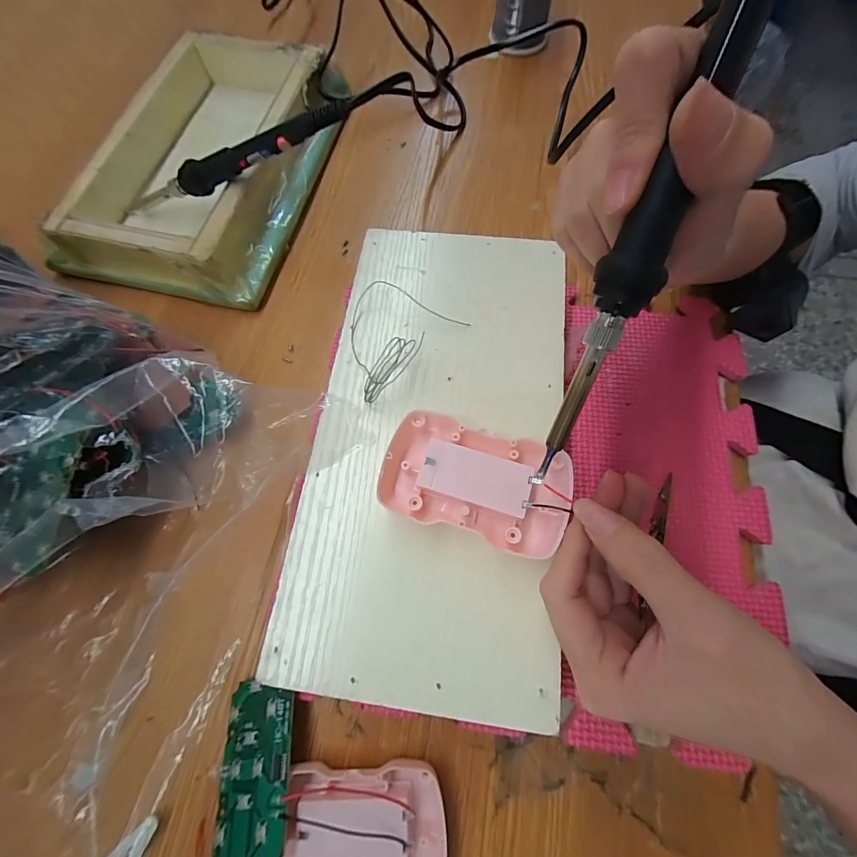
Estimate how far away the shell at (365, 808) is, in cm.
17.7
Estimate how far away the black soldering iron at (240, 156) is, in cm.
26.9
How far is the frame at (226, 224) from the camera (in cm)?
31.5
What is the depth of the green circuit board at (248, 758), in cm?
18.3
